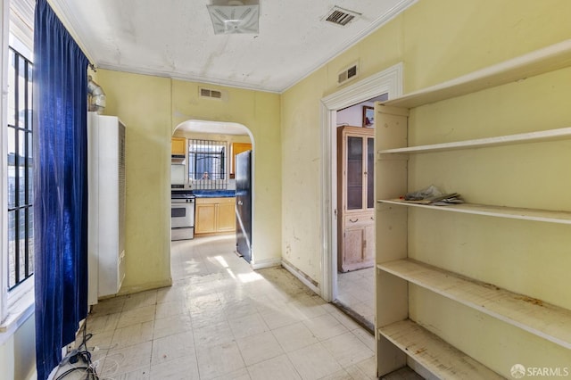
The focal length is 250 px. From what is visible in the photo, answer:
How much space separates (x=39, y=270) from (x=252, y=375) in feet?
4.98

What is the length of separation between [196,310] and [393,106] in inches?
107

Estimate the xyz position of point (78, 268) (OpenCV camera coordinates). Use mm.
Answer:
(-1727, 653, 2070)

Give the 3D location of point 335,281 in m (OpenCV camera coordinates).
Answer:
(0.59, 1.07, 2.89)

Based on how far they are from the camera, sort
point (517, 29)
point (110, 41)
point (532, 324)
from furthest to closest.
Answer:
1. point (110, 41)
2. point (517, 29)
3. point (532, 324)

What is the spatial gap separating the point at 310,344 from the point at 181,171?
5.29 m

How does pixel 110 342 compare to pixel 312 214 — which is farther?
pixel 312 214

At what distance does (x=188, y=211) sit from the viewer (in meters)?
5.62

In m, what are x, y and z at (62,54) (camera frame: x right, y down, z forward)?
(-1.56, -0.94, 1.73)

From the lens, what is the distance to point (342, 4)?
74.2 inches

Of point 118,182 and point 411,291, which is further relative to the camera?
point 118,182

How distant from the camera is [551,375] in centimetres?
120

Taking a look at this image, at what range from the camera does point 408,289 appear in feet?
6.16

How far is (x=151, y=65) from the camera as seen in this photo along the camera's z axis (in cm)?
289

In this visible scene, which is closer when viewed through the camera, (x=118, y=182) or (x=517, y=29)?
(x=517, y=29)

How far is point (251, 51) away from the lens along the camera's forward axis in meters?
2.60

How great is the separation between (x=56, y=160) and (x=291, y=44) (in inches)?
85.2

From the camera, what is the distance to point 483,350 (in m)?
1.45

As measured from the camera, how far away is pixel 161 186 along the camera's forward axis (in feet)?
10.3

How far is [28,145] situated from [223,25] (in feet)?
5.53

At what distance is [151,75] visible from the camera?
307 centimetres

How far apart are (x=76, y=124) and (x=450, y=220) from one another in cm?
288

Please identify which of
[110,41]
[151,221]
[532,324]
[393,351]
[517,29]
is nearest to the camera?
[532,324]
